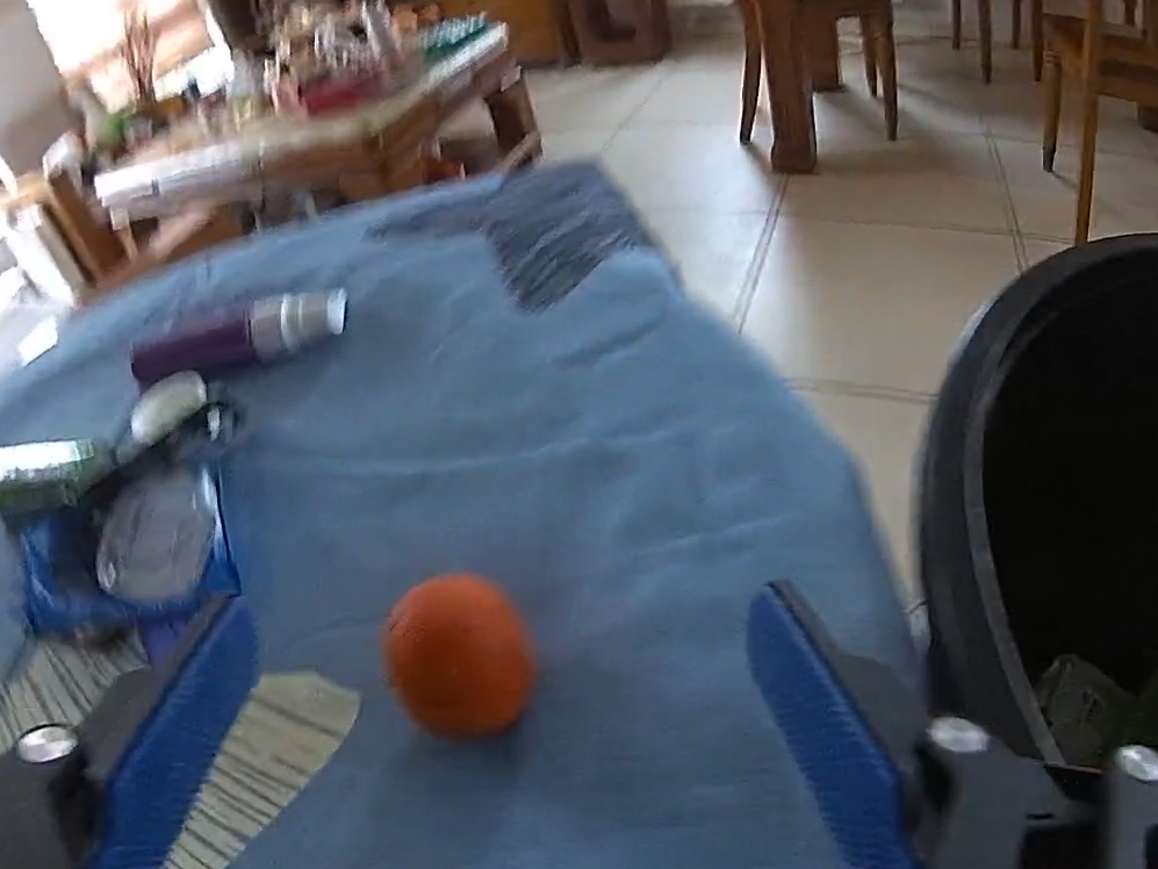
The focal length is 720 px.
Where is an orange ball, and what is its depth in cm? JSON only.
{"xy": [459, 655], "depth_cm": 13.4}
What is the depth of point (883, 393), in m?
1.086
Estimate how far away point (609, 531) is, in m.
0.172
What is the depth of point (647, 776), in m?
0.125
